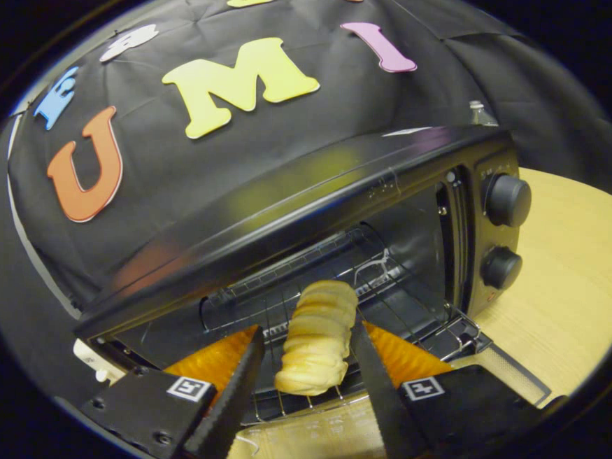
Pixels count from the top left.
- the spot at (390,222) / the spot at (319,126) distance (centimetres): 38
- the spot at (133,199) range from camera (centimetres): 39
- the spot at (319,126) camera distance (centimetres): 46
- the spot at (390,222) depth from viewpoint (centimetres): 19
- 3D dist the spot at (133,199) to the spot at (177,100) (centimetres): 29
- the spot at (224,349) depth (from camera) (centimetres): 10
- farther from viewpoint the spot at (442,301) vs the spot at (177,100): spot at (177,100)
- est. distance the spot at (209,106) to the spot at (224,349) (centimetres): 53
